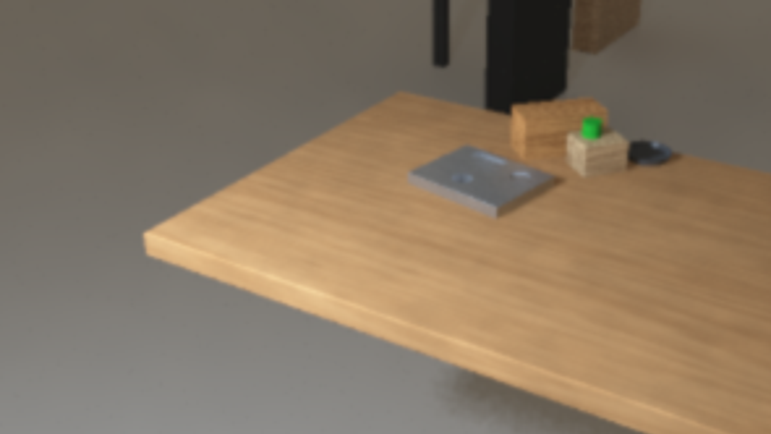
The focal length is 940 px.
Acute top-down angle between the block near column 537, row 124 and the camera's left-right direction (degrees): 13
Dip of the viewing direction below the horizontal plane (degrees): 28
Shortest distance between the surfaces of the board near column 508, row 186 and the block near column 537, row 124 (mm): 34
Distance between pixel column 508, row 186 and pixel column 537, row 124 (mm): 125
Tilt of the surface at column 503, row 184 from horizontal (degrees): 2
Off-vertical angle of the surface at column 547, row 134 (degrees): 0
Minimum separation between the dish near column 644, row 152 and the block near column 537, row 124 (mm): 24
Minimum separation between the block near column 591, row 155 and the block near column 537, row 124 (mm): 15
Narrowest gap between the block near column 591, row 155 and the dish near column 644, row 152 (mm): 15
